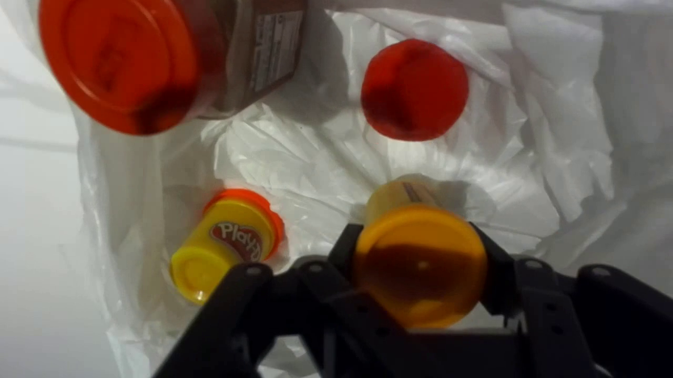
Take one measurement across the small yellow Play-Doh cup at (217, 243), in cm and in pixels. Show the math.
Real size ≈ 6.6 cm
Opposite edges: (170, 278), (270, 206)
Apparent size = √((270 - 170)² + (278 - 206)²) = 123 px
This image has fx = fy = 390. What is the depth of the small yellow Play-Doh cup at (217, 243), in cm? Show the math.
Depth = focal length · real size / apparent size = 390 · 6.6 / 123 = 20.9 cm
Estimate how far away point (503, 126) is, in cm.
18.0
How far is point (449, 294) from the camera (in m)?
0.138
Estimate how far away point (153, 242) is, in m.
0.181
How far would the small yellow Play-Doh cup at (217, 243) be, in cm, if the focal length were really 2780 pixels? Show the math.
Depth = focal length · real size / apparent size = 2780 · 6.6 / 123 = 149.2 cm
